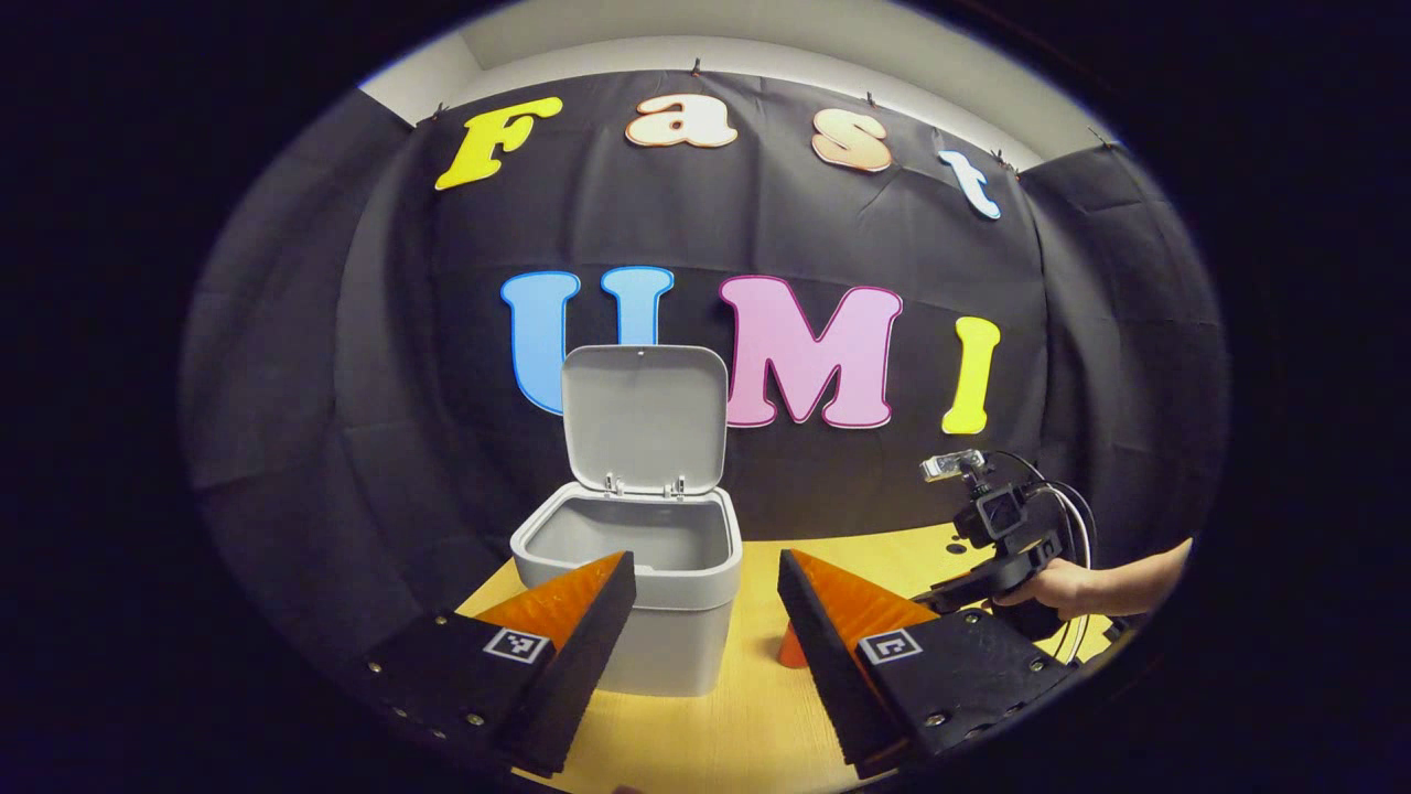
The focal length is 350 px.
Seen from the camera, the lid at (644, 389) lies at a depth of 40.2 centimeters.
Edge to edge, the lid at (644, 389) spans 19.5 centimeters.
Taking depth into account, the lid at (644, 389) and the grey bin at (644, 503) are 16.3 centimeters apart.
